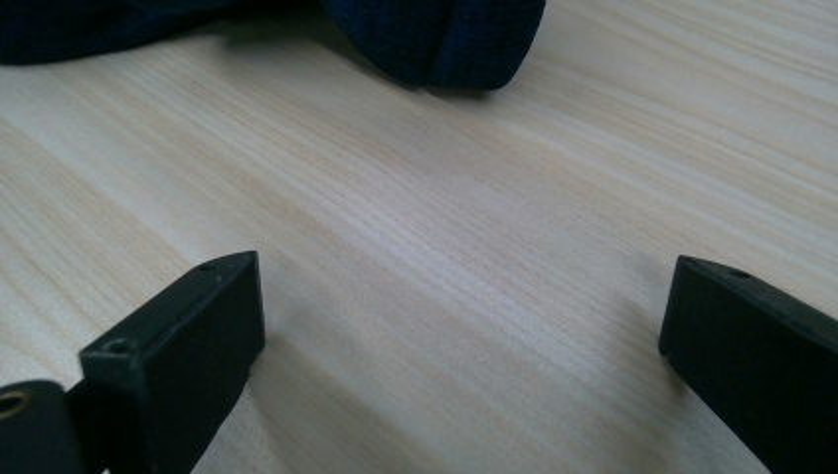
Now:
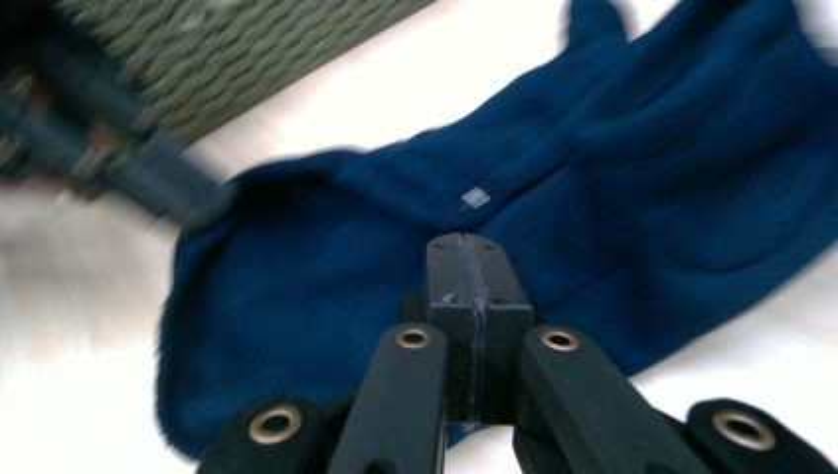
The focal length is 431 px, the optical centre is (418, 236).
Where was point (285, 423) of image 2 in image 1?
on the gripper
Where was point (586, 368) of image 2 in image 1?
on the gripper
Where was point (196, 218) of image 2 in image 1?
moved
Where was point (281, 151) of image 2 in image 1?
out of view
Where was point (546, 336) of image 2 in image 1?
on the gripper
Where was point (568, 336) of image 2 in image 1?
on the gripper
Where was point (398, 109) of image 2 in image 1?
out of view
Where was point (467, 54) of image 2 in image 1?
out of view
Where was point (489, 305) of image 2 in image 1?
moved
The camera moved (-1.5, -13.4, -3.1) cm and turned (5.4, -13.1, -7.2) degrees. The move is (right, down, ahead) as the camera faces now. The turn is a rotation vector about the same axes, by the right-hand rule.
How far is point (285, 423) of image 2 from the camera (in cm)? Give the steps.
Match in image 1: it moves with the camera, so can't triangulate
Depth by eye ≈ 5.9 cm
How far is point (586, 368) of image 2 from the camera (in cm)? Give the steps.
Match in image 1: it moves with the camera, so can't triangulate
Depth by eye ≈ 6.4 cm
